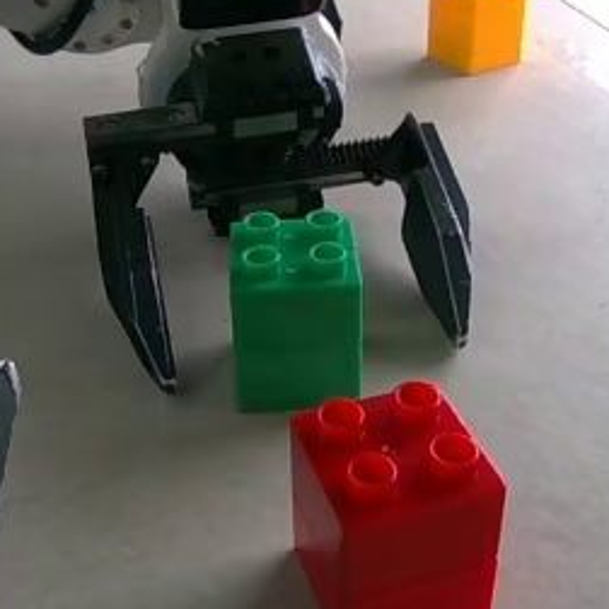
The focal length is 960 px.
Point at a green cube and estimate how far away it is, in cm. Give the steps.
Location: (298, 315)
Edges: (233, 310), (361, 310)
Size in the image = 361 - 233 = 128 px
True size ~ 3.0 cm
Depth = focal length * true size / size in the image = 960 * 3.0 / 128 = 22.5 cm
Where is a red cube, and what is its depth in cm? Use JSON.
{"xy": [395, 486], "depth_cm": 16.4}
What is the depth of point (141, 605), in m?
0.192
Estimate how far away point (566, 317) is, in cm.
26.3
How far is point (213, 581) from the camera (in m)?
0.197
